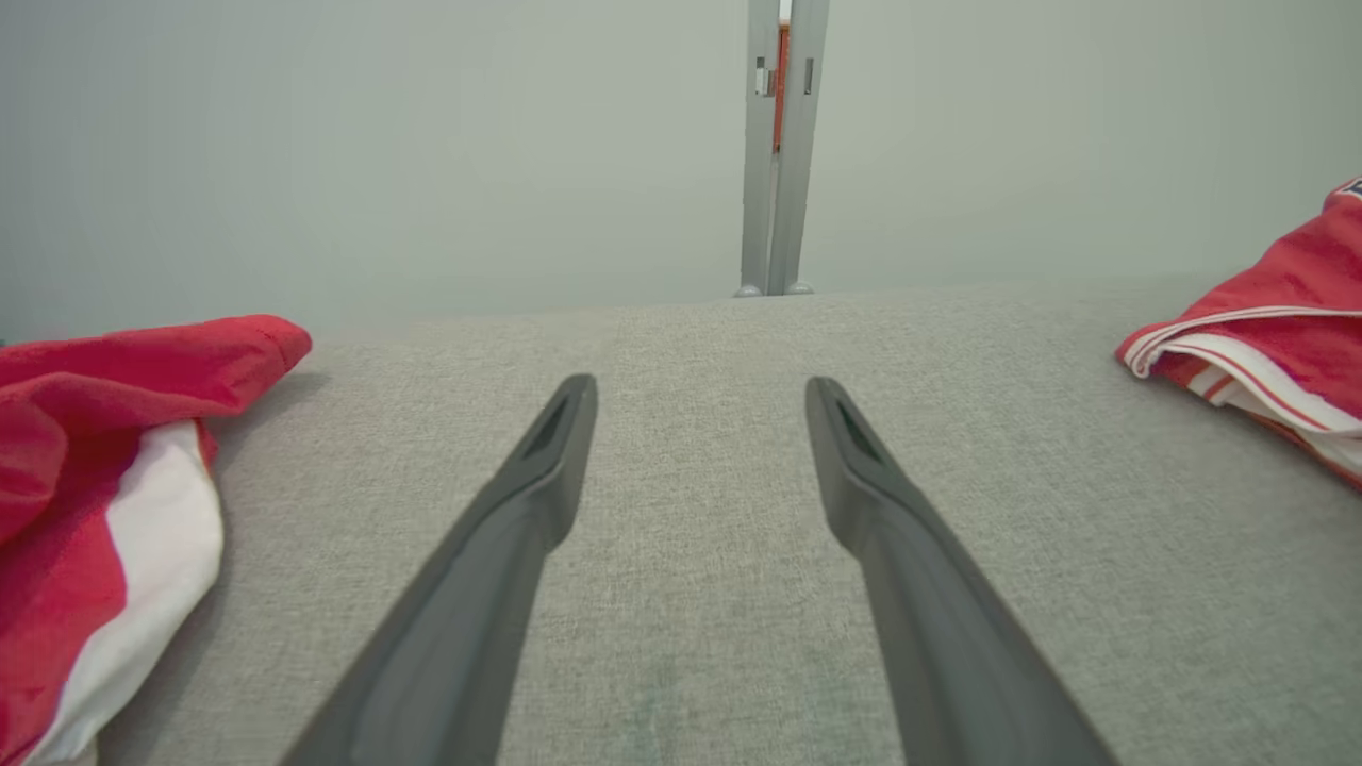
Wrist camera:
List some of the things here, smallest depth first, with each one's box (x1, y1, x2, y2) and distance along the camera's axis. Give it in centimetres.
metal post: [736, 0, 779, 297]; 54.2 cm
metal post: [766, 0, 830, 296]; 57.2 cm

